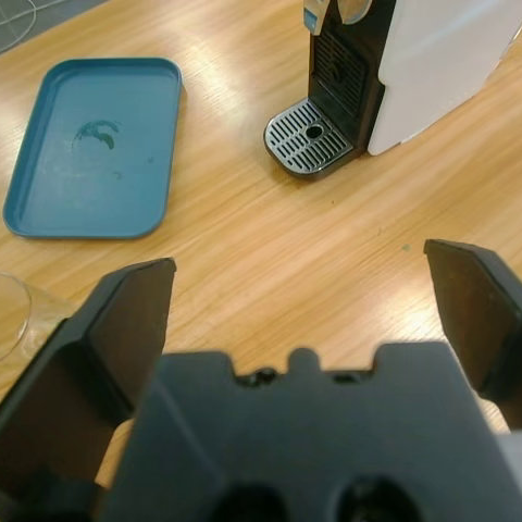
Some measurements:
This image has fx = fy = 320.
Prompt: Which side edge of the image, left or right, would the white coffee machine at <395, 64> reach first if pushed sideways along the shortest route out?
Response: right

Prompt: Which one is the better candidate to cover up the other by being placed over it, the drip tray at <301, 136> or the blue tray at <90, 178>?
Response: the blue tray

Prompt: The blue tray at <90, 178> is bigger than the drip tray at <301, 136> in real life: false or true?
Response: true

